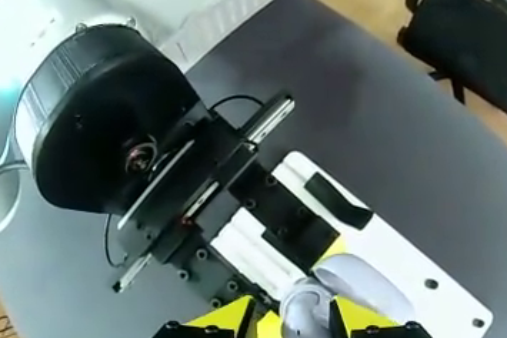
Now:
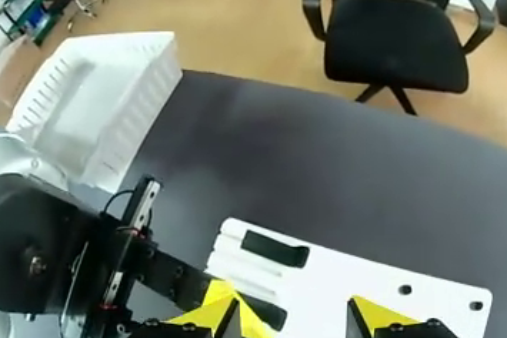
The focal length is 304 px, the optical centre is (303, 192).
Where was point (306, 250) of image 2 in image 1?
[368, 214]
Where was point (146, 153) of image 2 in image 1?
[223, 52]
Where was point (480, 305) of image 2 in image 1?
[481, 324]
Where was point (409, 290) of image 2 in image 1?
[435, 285]
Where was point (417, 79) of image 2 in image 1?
[485, 88]
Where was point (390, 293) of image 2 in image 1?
[418, 283]
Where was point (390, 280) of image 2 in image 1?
[422, 270]
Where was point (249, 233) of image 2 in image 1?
[317, 175]
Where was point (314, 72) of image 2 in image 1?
[388, 35]
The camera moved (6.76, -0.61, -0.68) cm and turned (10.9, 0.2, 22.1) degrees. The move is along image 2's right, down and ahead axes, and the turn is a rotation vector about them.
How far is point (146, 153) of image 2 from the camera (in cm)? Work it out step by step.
Match in image 1: (223, 52)
Lens distortion: too large to triangulate
Estimated depth ≈ 37.5 cm
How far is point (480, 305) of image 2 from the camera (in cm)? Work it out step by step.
Match in image 1: (481, 324)
Lens distortion: too large to triangulate
Estimated depth ≈ 25.3 cm
